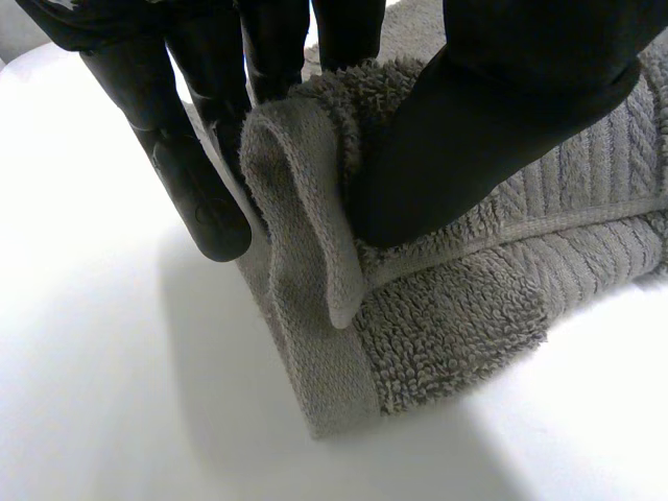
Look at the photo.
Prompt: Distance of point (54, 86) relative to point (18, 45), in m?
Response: 0.25m

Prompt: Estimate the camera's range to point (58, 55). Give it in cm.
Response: 51cm

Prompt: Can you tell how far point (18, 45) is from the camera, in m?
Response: 0.57m

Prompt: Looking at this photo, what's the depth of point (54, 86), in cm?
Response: 42cm

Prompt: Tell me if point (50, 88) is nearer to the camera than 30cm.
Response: nope

